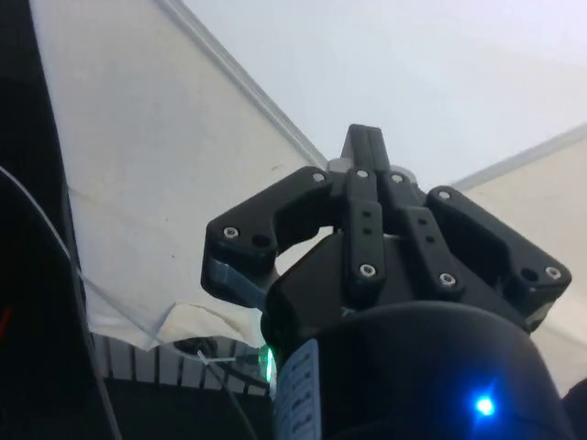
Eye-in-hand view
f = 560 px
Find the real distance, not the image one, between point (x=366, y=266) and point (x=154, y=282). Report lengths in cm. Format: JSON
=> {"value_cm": 65.9}
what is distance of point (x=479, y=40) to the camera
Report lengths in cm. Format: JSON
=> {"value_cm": 47.2}
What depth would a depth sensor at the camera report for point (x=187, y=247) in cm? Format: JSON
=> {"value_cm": 70.9}
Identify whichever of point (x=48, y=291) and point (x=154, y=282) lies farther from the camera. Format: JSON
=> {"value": "point (x=48, y=291)"}
